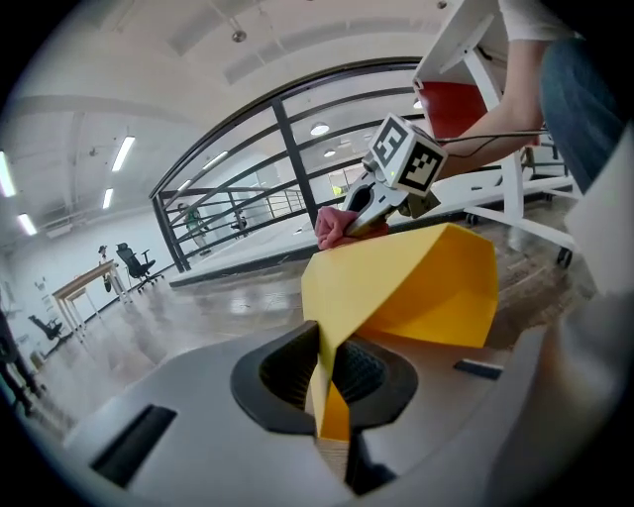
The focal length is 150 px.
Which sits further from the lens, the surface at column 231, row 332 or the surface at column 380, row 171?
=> The surface at column 231, row 332.
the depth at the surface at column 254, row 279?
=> Roughly 76 centimeters.
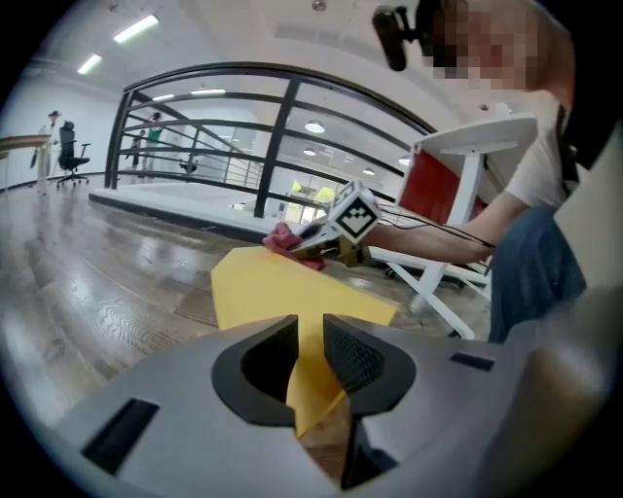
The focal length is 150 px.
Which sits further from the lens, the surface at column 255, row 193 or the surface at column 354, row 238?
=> The surface at column 255, row 193.
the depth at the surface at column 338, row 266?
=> Roughly 72 centimeters.
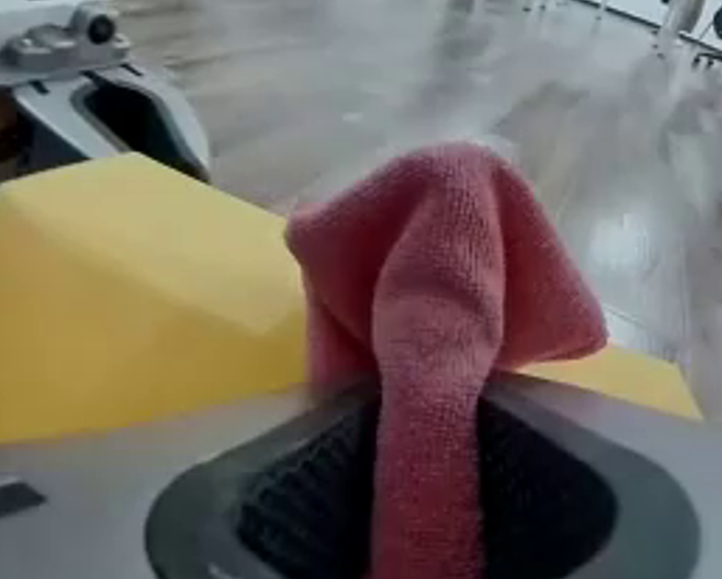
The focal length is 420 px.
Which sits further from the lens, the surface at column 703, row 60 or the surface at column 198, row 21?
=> The surface at column 703, row 60.
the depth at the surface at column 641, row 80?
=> Roughly 141 centimeters.
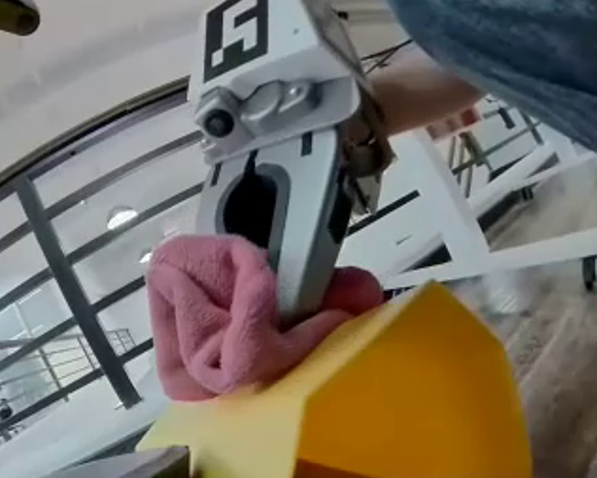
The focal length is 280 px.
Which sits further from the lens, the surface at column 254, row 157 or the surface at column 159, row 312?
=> The surface at column 254, row 157.
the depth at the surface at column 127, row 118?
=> Roughly 85 centimeters.
